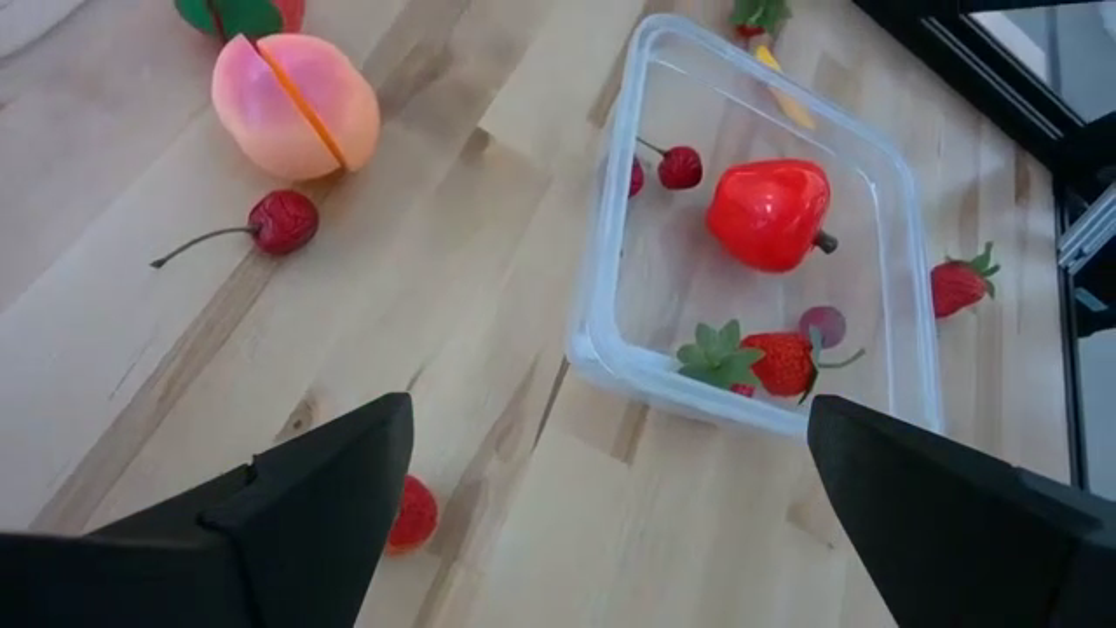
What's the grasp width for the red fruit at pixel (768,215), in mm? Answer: Roughly 53 mm.
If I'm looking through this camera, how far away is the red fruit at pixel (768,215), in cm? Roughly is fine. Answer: Roughly 27 cm.
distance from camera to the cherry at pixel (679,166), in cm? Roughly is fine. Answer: Roughly 29 cm.
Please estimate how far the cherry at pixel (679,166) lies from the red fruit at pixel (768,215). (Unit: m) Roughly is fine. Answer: Roughly 0.05 m.
